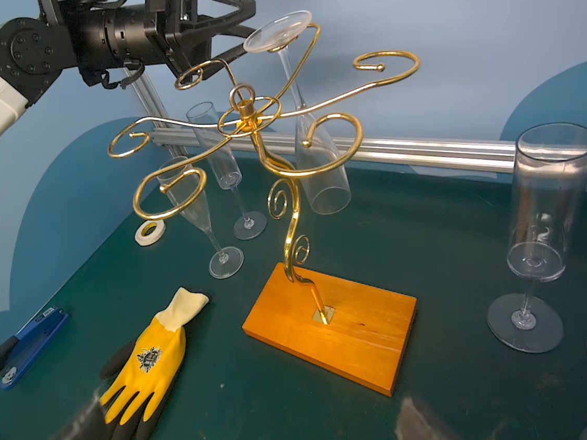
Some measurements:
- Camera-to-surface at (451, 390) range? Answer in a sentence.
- The surface at (451, 390) has a depth from the camera of 41.8cm.
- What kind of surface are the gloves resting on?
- They are resting on a dark green, flat tabletop.
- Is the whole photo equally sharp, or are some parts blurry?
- Most of the scene is fairly clear, but the dark shapes along the bottom edge are blurry.
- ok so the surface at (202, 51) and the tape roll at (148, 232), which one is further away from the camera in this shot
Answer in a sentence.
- Comparing how far the surface at (202, 51) and the tape roll at (148, 232) are from the camera, the farther is the tape roll at (148, 232).
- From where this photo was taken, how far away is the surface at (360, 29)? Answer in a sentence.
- The camera is separated from the surface at (360, 29) by 55.9cm.
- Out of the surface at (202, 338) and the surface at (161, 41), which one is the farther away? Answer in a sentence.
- Given the surface at (202, 338) and the surface at (161, 41), the farther one from the lens is the surface at (202, 338).
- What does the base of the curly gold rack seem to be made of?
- Varnished wood
